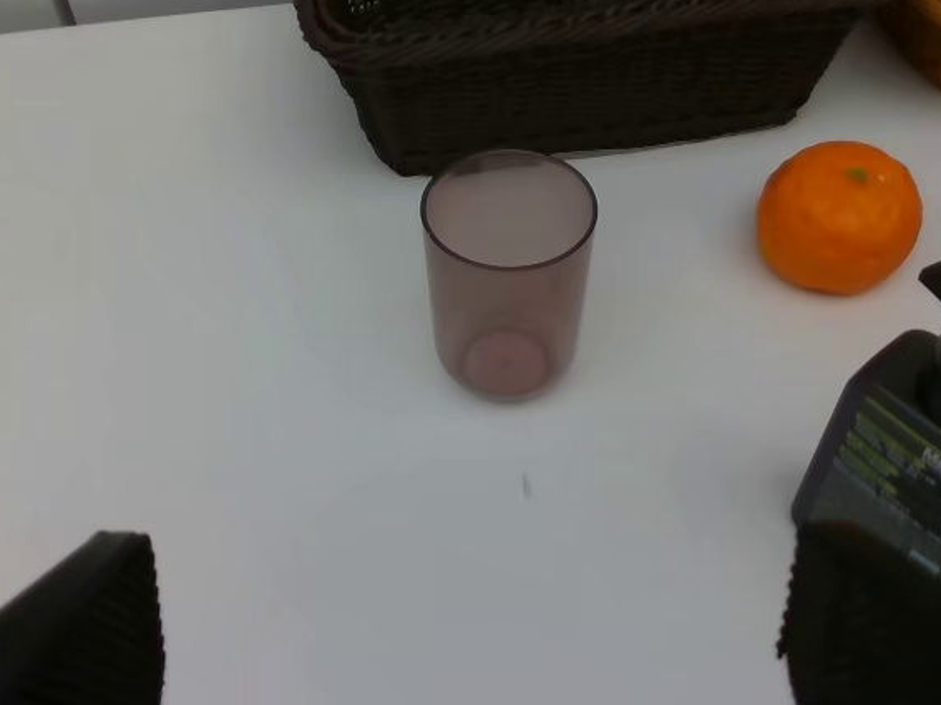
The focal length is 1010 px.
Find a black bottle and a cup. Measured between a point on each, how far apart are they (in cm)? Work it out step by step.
Black bottle: pixel (900, 465), depth ≈ 34.0 cm
Cup: pixel (508, 274), depth ≈ 37.7 cm
Offset in the image plane ≈ 14.3 cm
Depth offset = 37.7 − 34.0 = 3.7 cm
Distance = √(offset in the image plane² + depth offset²) = √(14.3² + 3.7²) = 14.8 cm
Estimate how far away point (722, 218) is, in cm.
52.8
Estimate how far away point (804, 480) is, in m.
0.394
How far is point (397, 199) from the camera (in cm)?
54.6
